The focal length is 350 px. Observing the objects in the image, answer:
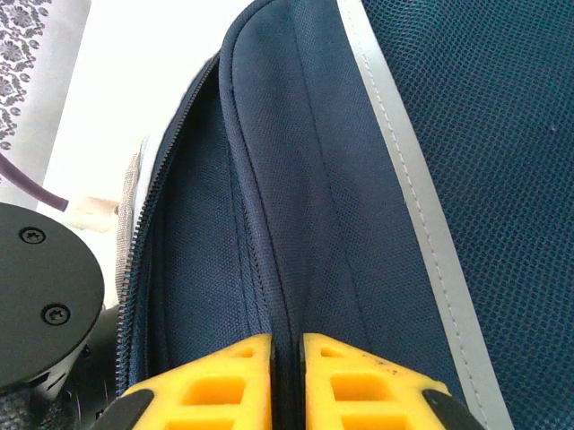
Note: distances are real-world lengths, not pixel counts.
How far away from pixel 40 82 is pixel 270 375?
0.723 meters

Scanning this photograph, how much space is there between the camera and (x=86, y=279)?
104 millimetres

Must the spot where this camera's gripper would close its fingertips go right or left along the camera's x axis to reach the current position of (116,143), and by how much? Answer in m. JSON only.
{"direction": "left", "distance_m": 0.244}

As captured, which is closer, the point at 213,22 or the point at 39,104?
the point at 213,22

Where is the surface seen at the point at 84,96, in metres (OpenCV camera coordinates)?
(-0.325, -0.197, 0.561)

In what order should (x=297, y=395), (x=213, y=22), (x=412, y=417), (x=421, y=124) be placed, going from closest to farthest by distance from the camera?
(x=412, y=417) < (x=297, y=395) < (x=421, y=124) < (x=213, y=22)

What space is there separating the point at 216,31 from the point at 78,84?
0.296 m

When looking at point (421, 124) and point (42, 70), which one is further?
point (42, 70)

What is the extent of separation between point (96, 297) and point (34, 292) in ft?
0.050

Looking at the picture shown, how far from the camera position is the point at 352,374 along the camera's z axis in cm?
7.0

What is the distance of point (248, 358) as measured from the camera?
0.075 meters

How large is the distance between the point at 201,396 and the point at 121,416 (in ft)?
0.058

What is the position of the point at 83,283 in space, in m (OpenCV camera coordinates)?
(-0.060, 0.019, 0.103)

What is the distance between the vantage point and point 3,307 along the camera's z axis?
8.7 centimetres

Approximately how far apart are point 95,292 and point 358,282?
90mm

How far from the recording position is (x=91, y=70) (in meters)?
0.565

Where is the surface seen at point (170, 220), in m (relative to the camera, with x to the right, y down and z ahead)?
(-0.048, 0.001, 0.146)

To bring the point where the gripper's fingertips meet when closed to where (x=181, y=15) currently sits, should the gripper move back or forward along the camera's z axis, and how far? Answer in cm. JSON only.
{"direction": "forward", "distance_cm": 37.9}

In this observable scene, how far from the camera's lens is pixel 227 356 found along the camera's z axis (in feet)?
0.251

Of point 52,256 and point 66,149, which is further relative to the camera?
point 66,149

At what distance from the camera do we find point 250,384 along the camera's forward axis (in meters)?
0.066

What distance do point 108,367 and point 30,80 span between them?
63.7cm

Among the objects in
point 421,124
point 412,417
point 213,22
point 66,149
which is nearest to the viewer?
point 412,417

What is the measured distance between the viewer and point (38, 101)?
598 millimetres

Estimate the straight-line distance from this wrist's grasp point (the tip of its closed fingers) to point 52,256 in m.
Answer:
0.073

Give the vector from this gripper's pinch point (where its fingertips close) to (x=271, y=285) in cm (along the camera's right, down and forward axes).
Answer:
(-0.5, -1.7, 0.5)

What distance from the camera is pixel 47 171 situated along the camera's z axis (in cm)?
58.0
